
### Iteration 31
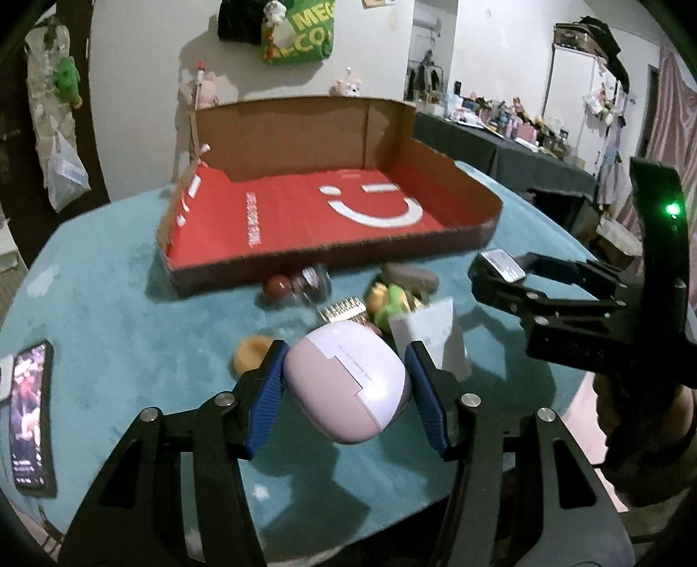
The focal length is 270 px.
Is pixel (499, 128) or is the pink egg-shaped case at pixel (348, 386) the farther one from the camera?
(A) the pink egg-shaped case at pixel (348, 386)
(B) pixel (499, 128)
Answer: (B)
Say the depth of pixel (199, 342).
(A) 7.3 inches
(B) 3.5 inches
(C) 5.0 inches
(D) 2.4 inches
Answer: (A)
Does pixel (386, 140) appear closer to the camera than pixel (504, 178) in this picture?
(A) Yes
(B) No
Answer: (A)

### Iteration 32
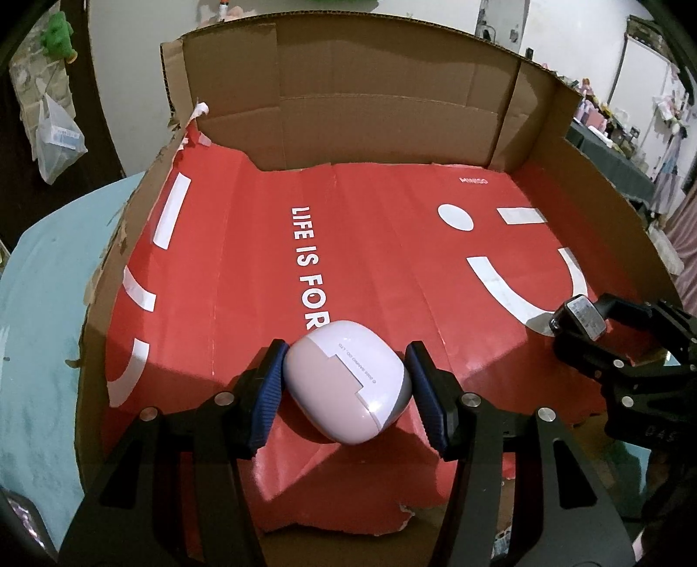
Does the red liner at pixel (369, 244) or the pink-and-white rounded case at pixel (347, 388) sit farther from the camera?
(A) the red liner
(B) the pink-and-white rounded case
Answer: (A)
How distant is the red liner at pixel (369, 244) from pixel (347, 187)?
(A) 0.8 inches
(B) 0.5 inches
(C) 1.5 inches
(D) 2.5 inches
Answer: (D)
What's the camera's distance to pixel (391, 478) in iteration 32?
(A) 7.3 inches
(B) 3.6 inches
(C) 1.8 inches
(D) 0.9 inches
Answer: (B)
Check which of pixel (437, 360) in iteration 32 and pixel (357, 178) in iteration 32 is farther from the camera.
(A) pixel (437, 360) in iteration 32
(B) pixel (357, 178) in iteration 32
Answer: (B)
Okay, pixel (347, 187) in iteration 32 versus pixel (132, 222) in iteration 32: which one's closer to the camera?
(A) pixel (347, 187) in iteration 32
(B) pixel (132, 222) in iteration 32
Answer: (B)
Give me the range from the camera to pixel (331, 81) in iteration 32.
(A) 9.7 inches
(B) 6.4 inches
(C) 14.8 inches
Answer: (B)
